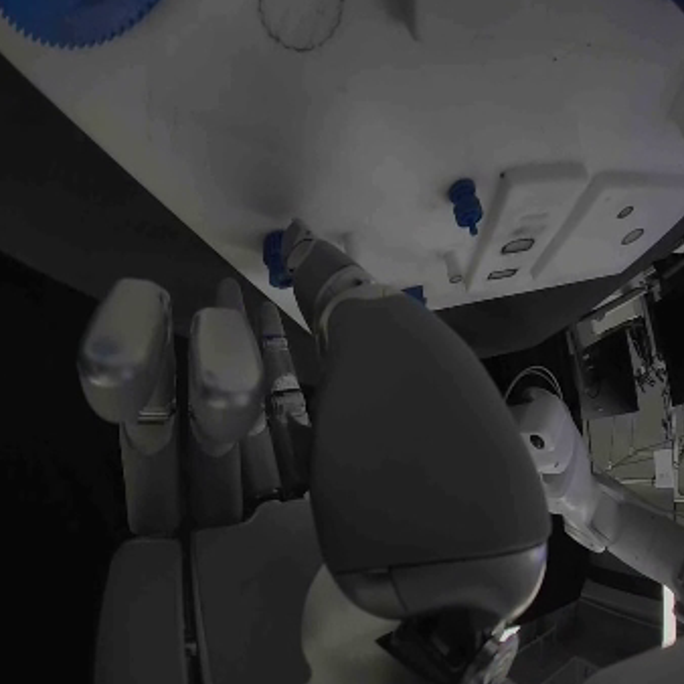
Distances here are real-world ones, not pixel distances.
Measured point to point, the spot at (274, 181) and the spot at (423, 237) are 10 cm apart.
From the look of it, the spot at (177, 96) is 7 cm from the camera.
The range from the camera to the spot at (324, 33) is 6 cm.
The picture puts the spot at (274, 181) at a depth of 11 cm.
From the viewpoint, the spot at (423, 237) is farther than the spot at (286, 53) by approximately 10 cm.
